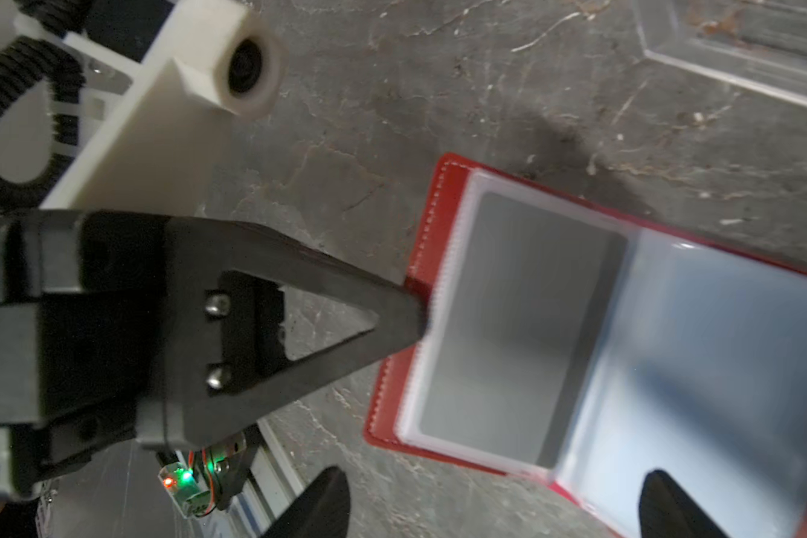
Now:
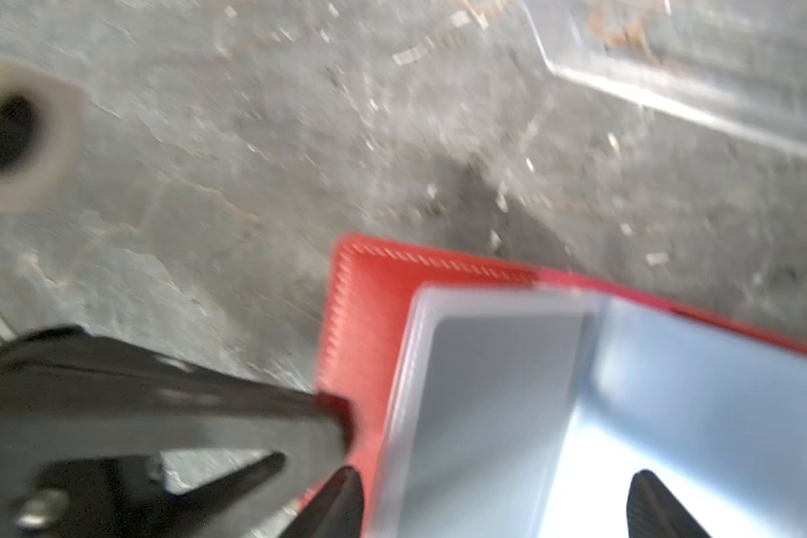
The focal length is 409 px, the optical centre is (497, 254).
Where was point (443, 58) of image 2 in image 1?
[553, 48]
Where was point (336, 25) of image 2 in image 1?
[466, 22]
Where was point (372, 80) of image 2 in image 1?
[491, 67]
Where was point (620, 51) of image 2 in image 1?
[712, 38]
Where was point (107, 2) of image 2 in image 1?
[290, 9]
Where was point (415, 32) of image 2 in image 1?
[532, 26]
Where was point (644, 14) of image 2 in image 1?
[737, 9]
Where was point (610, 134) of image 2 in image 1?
[697, 111]
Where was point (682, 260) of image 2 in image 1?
[755, 224]
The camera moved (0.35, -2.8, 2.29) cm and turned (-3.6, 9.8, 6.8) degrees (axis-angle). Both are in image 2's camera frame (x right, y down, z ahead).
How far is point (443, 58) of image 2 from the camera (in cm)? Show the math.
Match in image 1: (553, 48)
Lens distortion: small, but non-square pixels can throw off triangulation
Estimated depth ≈ 14.6 cm
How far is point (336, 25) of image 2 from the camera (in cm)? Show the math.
Match in image 1: (466, 22)
Lens distortion: small, but non-square pixels can throw off triangulation
Estimated depth ≈ 16.4 cm
